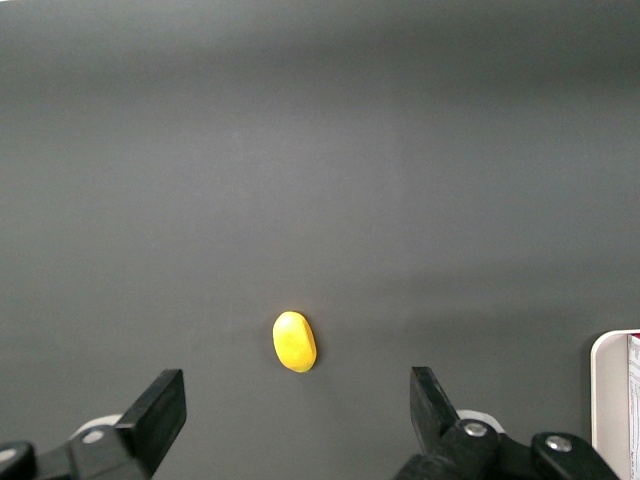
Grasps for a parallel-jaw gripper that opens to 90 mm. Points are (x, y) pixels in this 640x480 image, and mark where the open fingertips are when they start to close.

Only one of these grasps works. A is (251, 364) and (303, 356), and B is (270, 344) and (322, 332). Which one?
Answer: B

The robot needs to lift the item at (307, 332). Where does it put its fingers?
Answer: [[272, 345], [320, 331]]

